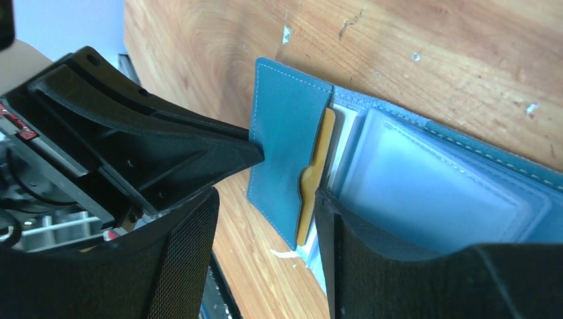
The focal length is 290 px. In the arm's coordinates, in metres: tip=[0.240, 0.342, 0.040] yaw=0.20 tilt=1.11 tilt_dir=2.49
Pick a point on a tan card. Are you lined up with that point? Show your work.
Tan card: at (311, 183)
Going straight down, the gripper lands at: (293, 190)
Offset right in the picture ≈ 0.012 m
Offset up in the picture ≈ 0.006 m
Picture right, in the arm's axes = (cos(yaw), sin(yaw)) = (cos(0.20), sin(0.20)) = (0.980, 0.199)
Picture up, in the arm's axes = (-sin(yaw), cos(yaw)) = (-0.199, 0.980)
Move = offset right × picture right + offset up × picture up = 0.012 × (0.980, 0.199) + 0.006 × (-0.199, 0.980) = (0.011, 0.008) m
Goal = tip + move = (0.240, 0.342) + (0.011, 0.008) = (0.251, 0.350) m
Length of the move = √(0.011² + 0.008²) = 0.014 m
Lined up (within 0.02 m)? 0.014 < 0.02, so yes
